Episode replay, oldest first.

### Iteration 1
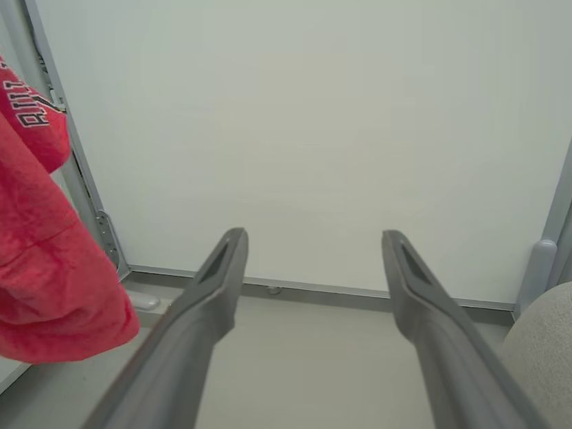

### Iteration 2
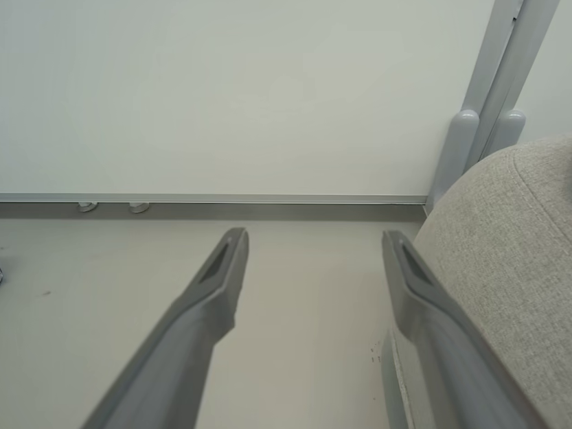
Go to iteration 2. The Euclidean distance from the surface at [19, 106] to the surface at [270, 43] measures 13.9 in.
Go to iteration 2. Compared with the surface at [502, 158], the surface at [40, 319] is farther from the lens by 9.8 in.
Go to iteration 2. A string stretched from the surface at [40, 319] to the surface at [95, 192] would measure 8.0 in.
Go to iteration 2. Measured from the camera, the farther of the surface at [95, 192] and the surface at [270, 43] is the surface at [95, 192].
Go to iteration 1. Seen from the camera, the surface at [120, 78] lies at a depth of 24.2 in.
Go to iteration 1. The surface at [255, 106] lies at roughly 22.7 in from the camera.
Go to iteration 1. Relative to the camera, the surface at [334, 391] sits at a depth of 22.7 in.
